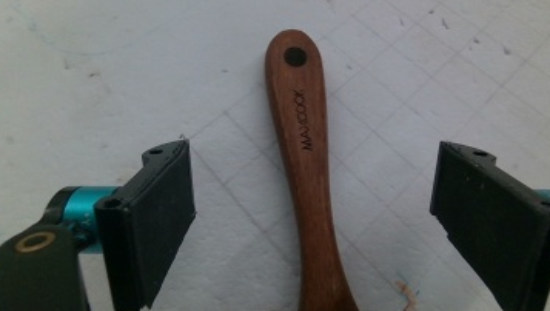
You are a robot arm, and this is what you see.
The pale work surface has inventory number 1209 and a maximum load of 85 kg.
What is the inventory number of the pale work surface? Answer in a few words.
Inventory number 1209
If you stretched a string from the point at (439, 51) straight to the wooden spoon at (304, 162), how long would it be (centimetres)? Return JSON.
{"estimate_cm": 8.9}
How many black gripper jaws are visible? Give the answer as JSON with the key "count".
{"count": 2}
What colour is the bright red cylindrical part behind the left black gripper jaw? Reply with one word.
Teal
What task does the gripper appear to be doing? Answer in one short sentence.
It seems to be getting ready to grasp a wooden kitchen utensil by its handle.
